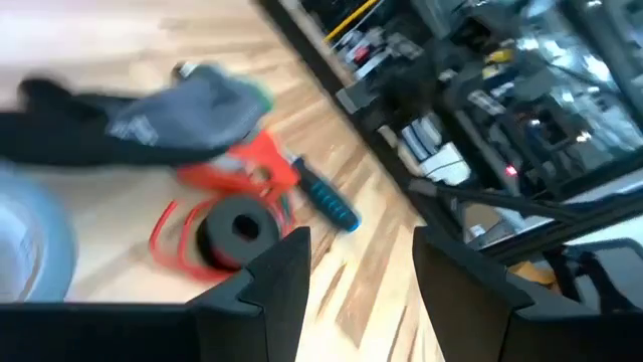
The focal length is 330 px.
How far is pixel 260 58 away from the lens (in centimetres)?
52.0

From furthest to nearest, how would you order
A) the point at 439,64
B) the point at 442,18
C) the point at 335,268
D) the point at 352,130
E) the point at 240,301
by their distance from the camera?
the point at 442,18, the point at 352,130, the point at 439,64, the point at 335,268, the point at 240,301

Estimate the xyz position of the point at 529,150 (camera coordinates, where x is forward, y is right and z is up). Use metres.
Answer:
(3.334, 2.123, 0.351)

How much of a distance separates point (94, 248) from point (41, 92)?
121 millimetres

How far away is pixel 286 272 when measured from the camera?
0.071m

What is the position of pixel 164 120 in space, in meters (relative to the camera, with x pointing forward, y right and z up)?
(0.255, -0.126, 0.051)

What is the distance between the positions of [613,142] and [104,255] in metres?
3.991

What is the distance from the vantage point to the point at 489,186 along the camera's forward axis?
966 mm

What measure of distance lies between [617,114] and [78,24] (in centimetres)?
394.7

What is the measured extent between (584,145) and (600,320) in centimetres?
396.7

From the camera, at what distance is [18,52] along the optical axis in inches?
9.99

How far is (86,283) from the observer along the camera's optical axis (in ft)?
0.692

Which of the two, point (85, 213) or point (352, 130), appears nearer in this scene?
point (85, 213)

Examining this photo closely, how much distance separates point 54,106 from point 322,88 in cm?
45.6

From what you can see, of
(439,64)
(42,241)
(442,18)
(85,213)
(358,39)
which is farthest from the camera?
(358,39)

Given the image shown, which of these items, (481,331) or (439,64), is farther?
(439,64)

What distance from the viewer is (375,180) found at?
0.599 m

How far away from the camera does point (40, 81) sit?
0.783ft

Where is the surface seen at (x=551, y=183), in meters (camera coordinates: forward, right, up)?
(3.301, 2.321, 0.008)

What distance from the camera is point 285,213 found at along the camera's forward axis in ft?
1.211

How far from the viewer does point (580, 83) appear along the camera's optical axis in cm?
298.3

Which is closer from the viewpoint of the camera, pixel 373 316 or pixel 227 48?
pixel 373 316

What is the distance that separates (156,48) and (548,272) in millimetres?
1587
